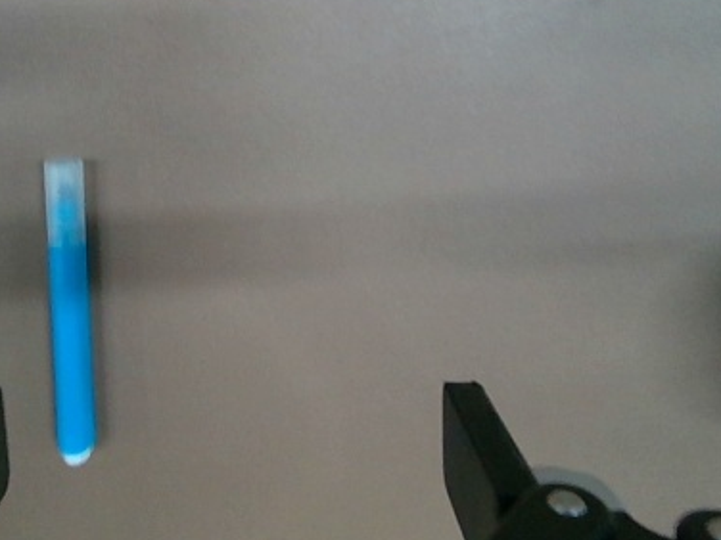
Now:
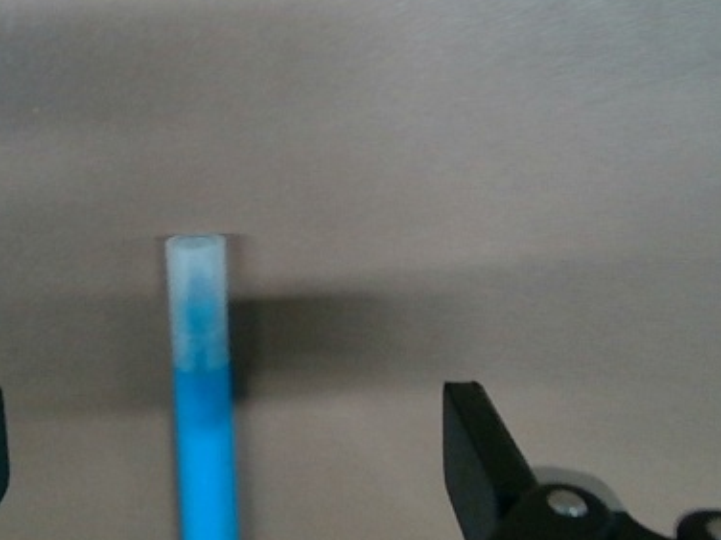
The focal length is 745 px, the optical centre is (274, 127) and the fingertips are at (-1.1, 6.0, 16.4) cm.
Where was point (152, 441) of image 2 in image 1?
[32, 312]
